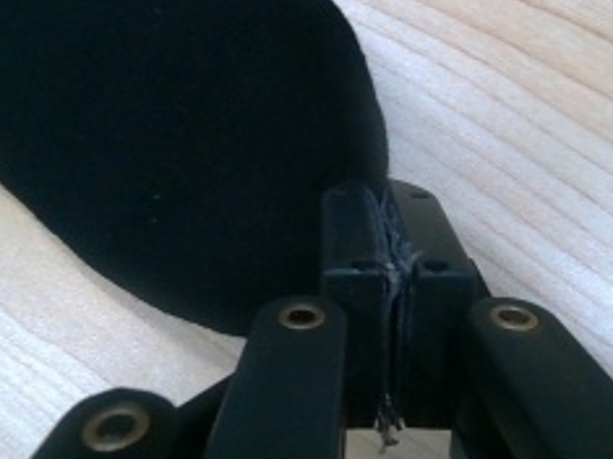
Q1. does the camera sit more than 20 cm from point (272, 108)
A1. No.

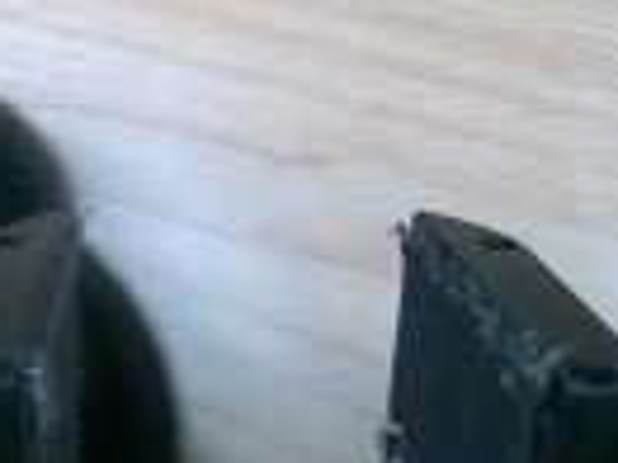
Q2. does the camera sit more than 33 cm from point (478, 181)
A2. No.

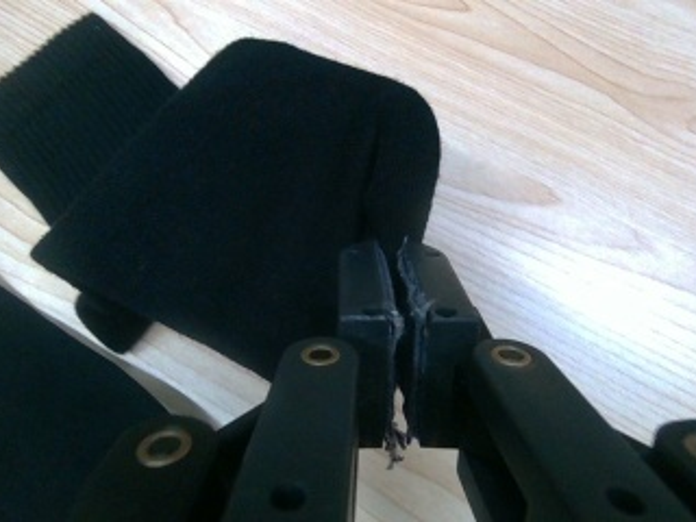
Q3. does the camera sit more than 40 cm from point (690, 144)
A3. No.

